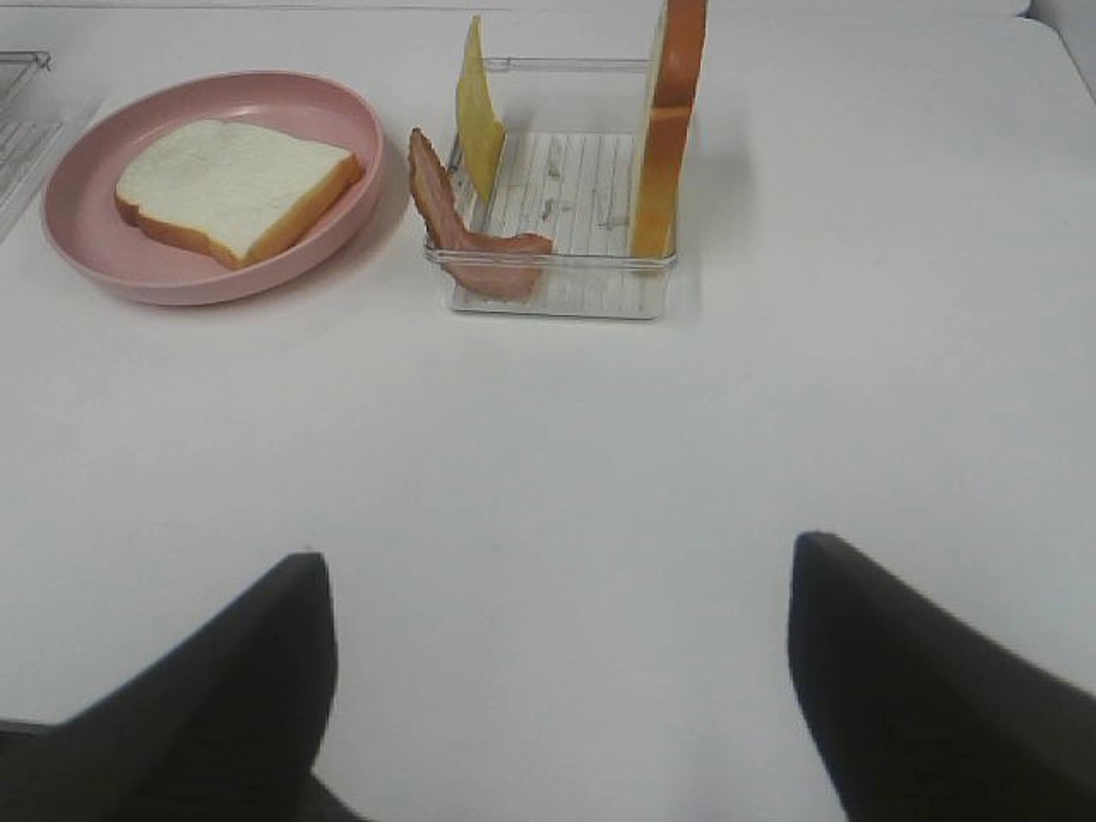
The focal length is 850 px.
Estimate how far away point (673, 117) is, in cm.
41.4
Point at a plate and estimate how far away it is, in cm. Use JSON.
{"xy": [142, 269], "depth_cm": 50.4}
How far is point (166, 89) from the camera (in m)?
0.58
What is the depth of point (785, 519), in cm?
38.9
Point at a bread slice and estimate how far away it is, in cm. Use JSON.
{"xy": [230, 192], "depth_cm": 51.4}
